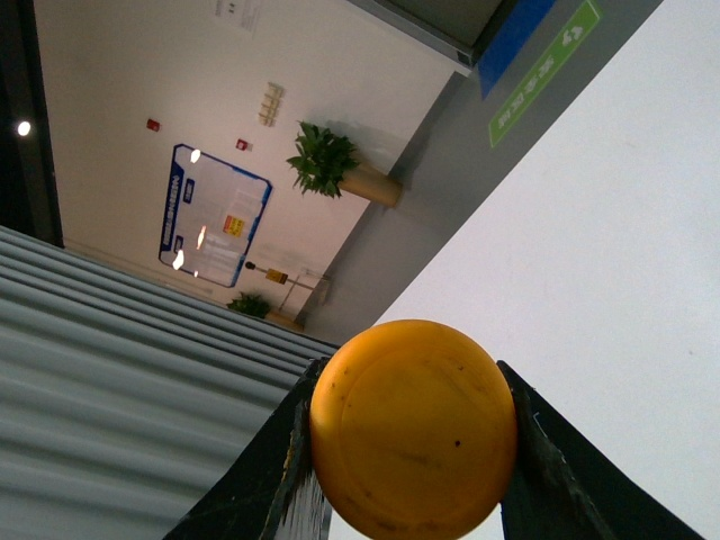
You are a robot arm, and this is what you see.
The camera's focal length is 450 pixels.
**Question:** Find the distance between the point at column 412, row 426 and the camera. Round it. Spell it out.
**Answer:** eight centimetres

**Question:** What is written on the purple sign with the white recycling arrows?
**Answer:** That sign is green, not purple.

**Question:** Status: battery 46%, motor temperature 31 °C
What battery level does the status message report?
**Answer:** 46%

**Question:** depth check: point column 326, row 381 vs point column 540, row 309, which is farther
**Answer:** point column 540, row 309

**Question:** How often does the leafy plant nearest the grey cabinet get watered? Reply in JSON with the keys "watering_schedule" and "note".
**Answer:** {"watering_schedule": null, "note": "A photo can't show how often the plant is watered."}

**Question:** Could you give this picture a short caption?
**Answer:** Gripper holding a round orange object, tilted indoor view

